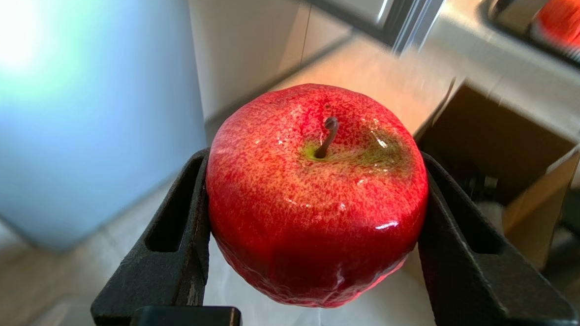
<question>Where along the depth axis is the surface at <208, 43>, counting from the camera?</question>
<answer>The camera sees the surface at <208, 43> at a depth of 94.0cm.</answer>
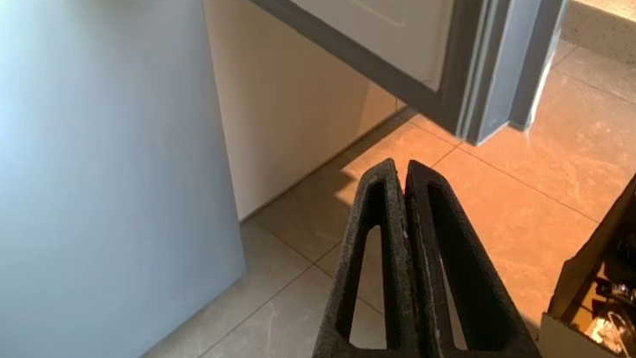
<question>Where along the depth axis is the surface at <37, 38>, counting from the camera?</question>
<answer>The camera sees the surface at <37, 38> at a depth of 68.2cm.</answer>
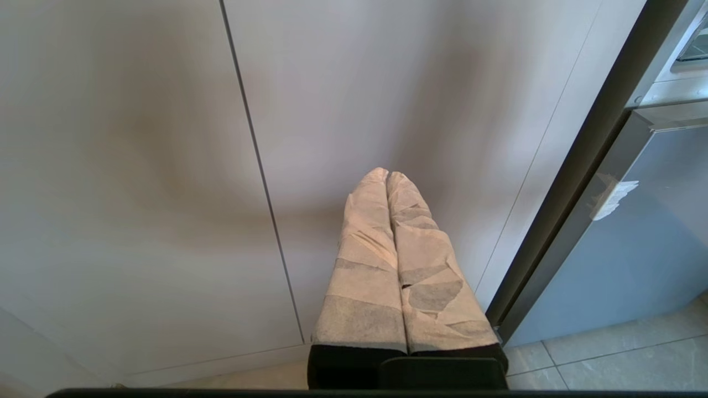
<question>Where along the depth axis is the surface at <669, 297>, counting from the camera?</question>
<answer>The camera sees the surface at <669, 297> at a depth of 98.4cm.</answer>
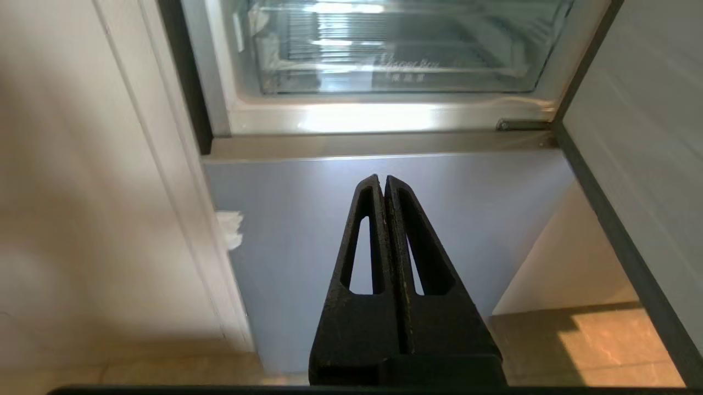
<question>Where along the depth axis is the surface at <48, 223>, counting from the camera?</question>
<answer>The camera sees the surface at <48, 223> at a depth of 61.6cm.</answer>
